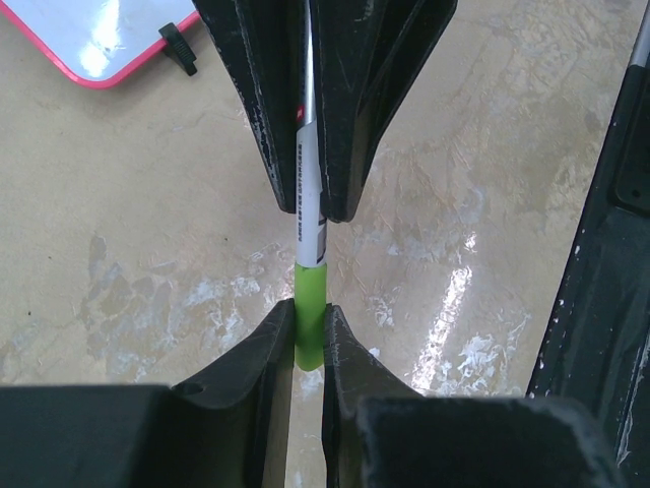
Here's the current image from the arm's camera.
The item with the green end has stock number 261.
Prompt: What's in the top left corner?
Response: It's a shiny white board with a pinkish-red edge.

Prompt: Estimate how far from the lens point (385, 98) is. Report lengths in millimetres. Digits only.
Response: 122

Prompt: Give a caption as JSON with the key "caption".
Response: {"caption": "A green-ended marker held upright between black gripper fingers above a worn beige surface"}

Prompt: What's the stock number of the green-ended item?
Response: Its stock number is 261.

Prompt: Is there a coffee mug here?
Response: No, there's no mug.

